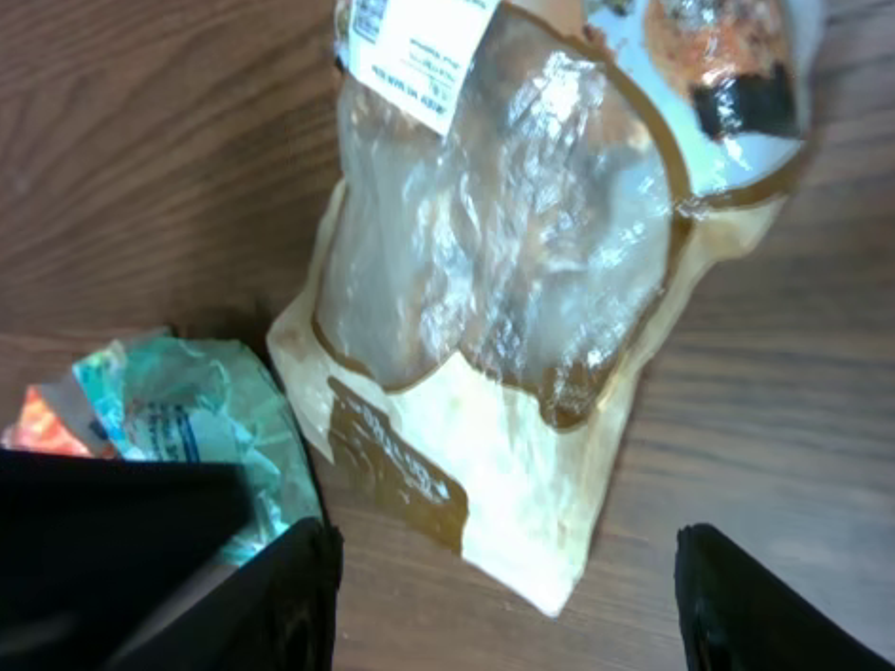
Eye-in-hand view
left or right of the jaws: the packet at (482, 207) left
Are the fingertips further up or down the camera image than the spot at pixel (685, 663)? up
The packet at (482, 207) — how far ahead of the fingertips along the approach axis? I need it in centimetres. around 9.4 centimetres
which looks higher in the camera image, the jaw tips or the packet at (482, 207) the packet at (482, 207)
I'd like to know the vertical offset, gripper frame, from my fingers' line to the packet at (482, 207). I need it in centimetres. 3.1 centimetres up
